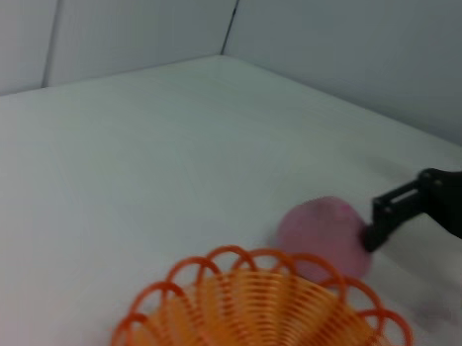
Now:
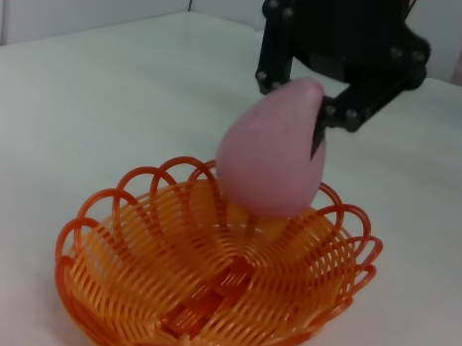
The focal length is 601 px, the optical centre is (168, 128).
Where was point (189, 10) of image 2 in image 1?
[222, 54]
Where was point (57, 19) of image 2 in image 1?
[98, 63]
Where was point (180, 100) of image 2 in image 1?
[215, 158]
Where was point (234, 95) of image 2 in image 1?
[267, 155]
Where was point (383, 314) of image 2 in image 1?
out of view
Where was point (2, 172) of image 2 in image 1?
[45, 233]
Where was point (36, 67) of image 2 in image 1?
[75, 113]
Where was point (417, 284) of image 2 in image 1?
out of view
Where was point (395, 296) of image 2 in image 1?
out of view
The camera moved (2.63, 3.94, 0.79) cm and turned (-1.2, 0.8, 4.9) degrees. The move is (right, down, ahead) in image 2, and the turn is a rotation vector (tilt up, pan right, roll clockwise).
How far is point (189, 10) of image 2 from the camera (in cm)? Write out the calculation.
Same point in image 1: (222, 54)
Lens distortion: small
Without the rotation = (222, 54) rotated by (1.2, -0.8, -4.9) degrees = (207, 37)
Parallax in y = 37 - 10 = 27 px
Pixels from centre = 37 - 128 = -91 px
Depth = (focal length · move down - pixels from centre · move ahead) / parallax = (601 · 3.94 - (-91) · 0.79) / 27 = (2367.94 - (-71.89)) / 27 = 2439.83 / 27 = 90.4 cm
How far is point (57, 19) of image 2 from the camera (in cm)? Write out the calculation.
Same point in image 1: (98, 63)
Lens distortion: small
Without the rotation = (98, 63) rotated by (1.2, -0.8, -4.9) degrees = (83, 57)
Parallax in y = 57 - 19 = 38 px
Pixels from centre = 57 - 128 = -71 px
Depth = (focal length · move down - pixels from centre · move ahead) / parallax = (601 · 3.94 - (-71) · 0.79) / 38 = (2367.94 - (-56.09)) / 38 = 2424.03 / 38 = 63.8 cm
